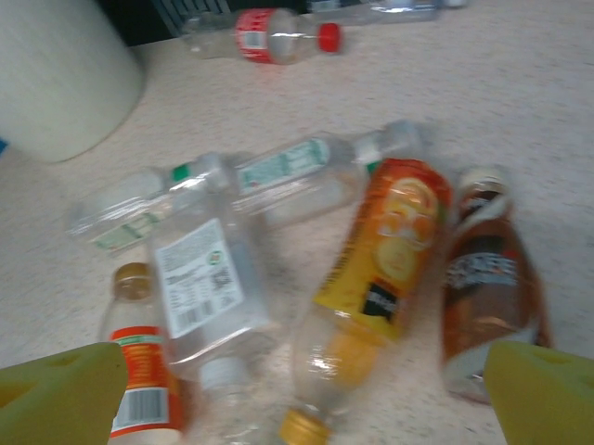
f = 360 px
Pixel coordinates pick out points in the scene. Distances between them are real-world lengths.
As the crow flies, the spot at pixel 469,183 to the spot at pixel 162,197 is 270 mm.
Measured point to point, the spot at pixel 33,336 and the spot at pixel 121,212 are 166 mm apart.
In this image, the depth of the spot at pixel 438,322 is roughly 258 mm.
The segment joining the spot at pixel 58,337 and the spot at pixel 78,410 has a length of 353 mm.
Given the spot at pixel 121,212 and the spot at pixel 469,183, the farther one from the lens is the spot at pixel 121,212.
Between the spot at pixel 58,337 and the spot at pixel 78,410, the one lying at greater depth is the spot at pixel 58,337.
